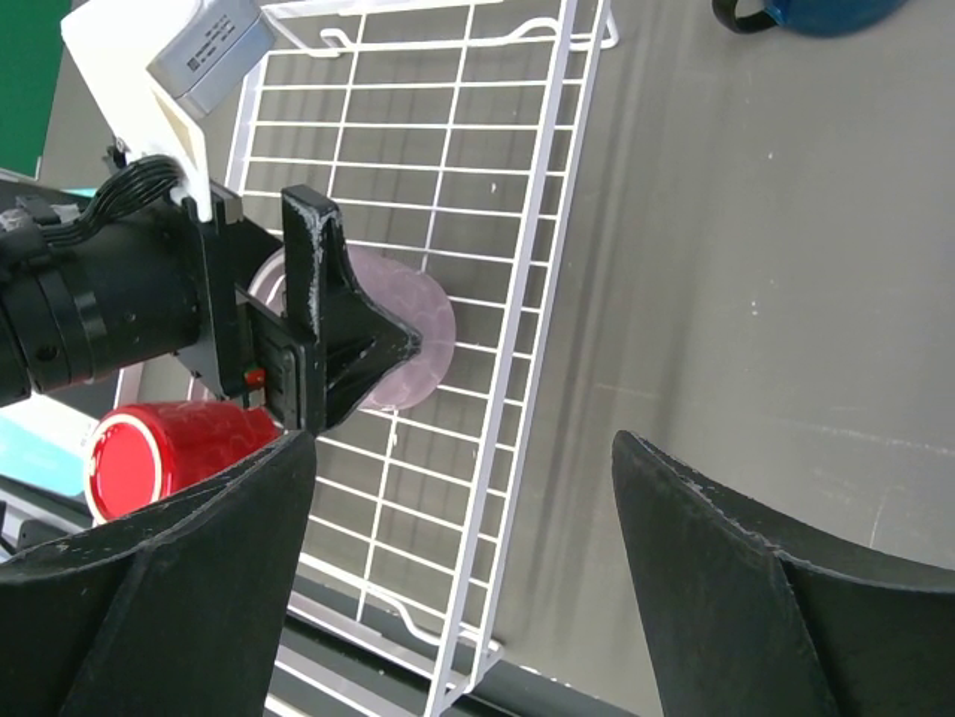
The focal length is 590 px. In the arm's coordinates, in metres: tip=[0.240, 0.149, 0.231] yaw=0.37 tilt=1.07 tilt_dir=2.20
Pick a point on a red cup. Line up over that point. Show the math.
Red cup: at (151, 448)
Spot straight below the gripper: (624, 445)
Error right in the picture ≈ -0.240 m
Error up in the picture ≈ -0.005 m
Picture right, in the arm's axes = (cos(yaw), sin(yaw)) = (cos(0.37), sin(0.37)) = (0.932, 0.362)
Picture up, in the arm's axes = (-sin(yaw), cos(yaw)) = (-0.362, 0.932)
Move = error right × picture right + error up × picture up = -0.240 × (0.932, 0.362) + (-0.005) × (-0.362, 0.932) = (-0.222, -0.092) m
Goal = tip + move = (0.240, 0.149) + (-0.222, -0.092) = (0.018, 0.057) m
Distance to move = √((-0.222)² + (-0.092)²) = 0.240 m
Lined up to begin with (within 0.02 m)? 0.240 ≥ 0.02, so no
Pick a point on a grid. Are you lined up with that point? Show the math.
Grid: at (442, 141)
Spot straight below the gripper: (624, 445)
Error right in the picture ≈ -0.119 m
Error up in the picture ≈ 0.213 m
Picture right, in the arm's axes = (cos(yaw), sin(yaw)) = (cos(0.37), sin(0.37)) = (0.932, 0.362)
Picture up, in the arm's axes = (-sin(yaw), cos(yaw)) = (-0.362, 0.932)
Move = error right × picture right + error up × picture up = -0.119 × (0.932, 0.362) + 0.213 × (-0.362, 0.932) = (-0.188, 0.155) m
Goal = tip + move = (0.240, 0.149) + (-0.188, 0.155) = (0.052, 0.304) m
Distance to move = √((-0.188)² + 0.155²) = 0.244 m
Lined up (within 0.02 m)? 0.244 ≥ 0.02, so no
